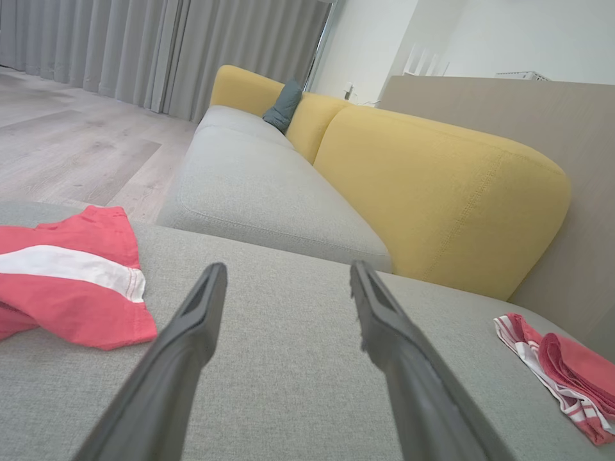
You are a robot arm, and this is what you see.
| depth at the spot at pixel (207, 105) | 344.9 centimeters |
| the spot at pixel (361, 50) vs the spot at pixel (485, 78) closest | The spot at pixel (485, 78) |
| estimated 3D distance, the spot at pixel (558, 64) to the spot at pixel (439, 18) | 82.2 centimeters |
